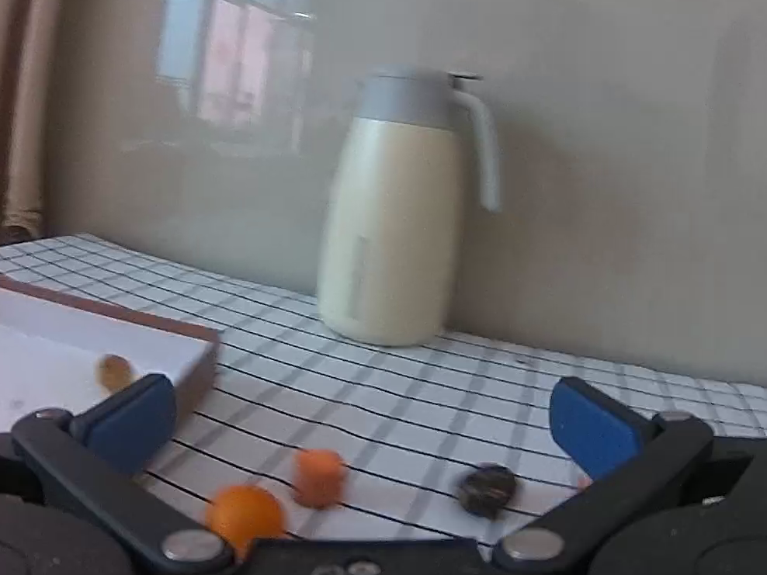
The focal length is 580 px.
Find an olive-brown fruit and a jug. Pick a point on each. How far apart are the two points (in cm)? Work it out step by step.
Olive-brown fruit: pixel (112, 370), depth ≈ 37.4 cm
Jug: pixel (393, 213), depth ≈ 53.6 cm
Offset across the image ≈ 23.6 cm
Depth offset = 53.6 − 37.4 = 16.2 cm
Total distance = √(offset across the image² + depth offset²) = √(23.6² + 16.2²) = 28.6 cm
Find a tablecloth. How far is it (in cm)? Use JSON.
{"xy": [533, 376], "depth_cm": 52.9}
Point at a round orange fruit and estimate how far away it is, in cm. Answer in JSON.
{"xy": [244, 516], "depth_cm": 24.0}
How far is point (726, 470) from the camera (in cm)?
7.5
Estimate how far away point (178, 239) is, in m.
0.765
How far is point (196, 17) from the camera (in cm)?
72.1
